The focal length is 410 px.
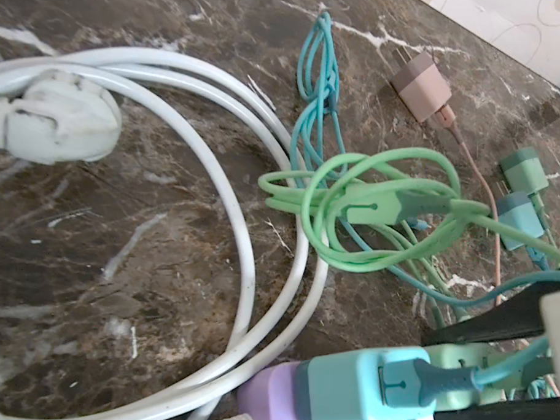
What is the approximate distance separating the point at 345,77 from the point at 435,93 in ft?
0.276

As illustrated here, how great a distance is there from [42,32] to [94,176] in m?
0.071

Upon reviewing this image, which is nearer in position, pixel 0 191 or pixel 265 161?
pixel 0 191

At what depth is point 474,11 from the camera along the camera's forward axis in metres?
0.552

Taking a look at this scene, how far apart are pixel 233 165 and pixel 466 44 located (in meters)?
0.399

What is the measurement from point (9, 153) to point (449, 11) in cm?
54.3

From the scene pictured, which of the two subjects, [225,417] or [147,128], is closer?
[225,417]

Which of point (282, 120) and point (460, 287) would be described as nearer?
point (282, 120)

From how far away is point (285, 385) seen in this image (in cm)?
17.2

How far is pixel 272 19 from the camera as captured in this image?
1.043 feet

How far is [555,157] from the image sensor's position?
20.62 inches

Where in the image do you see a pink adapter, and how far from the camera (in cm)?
(420, 88), 35.3 cm

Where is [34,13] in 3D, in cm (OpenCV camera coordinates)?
(-11.3, -8.5, 22.4)

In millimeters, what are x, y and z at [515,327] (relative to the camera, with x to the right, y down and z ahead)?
(96, 45, 152)

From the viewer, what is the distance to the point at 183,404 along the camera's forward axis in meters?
0.167

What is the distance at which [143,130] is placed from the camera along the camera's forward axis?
8.95 inches

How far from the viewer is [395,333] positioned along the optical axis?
0.256m

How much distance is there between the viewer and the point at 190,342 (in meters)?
0.193
